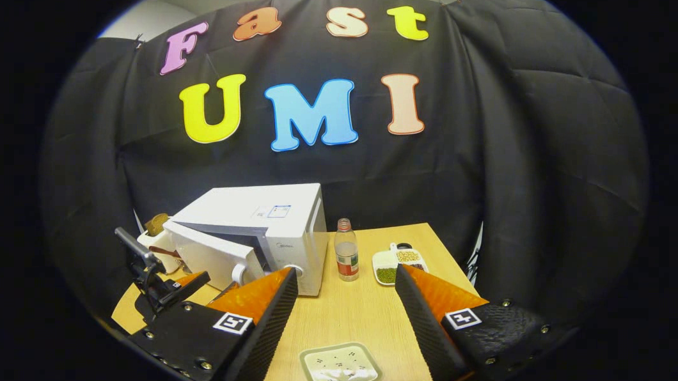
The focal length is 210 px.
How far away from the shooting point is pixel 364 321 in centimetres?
37.8

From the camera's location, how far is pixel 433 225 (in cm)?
89.9

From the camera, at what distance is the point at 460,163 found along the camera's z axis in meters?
0.82

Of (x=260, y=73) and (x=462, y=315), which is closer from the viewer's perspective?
(x=462, y=315)

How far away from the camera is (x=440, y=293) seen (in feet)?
0.31

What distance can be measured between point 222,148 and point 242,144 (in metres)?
0.09

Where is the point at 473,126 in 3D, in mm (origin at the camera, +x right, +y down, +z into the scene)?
(599, -319, 735)

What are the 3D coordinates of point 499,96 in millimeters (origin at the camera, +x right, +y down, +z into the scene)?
(660, -434, 559)

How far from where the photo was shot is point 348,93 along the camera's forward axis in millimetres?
720

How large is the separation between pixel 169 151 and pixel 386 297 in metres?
1.04

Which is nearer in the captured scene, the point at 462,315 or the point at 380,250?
the point at 462,315

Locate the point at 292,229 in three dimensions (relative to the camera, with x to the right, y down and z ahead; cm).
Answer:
(-9.3, 8.8, 39.8)

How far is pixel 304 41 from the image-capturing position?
62.9 cm

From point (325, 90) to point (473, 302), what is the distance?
0.83 metres

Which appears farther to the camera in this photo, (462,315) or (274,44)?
(274,44)

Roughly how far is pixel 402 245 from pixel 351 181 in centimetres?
35.5

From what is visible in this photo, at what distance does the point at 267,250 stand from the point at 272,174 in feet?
1.57

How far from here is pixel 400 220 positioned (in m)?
0.89

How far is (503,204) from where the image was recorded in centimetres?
64.4

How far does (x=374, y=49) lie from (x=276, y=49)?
1.346ft

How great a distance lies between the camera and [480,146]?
0.75m
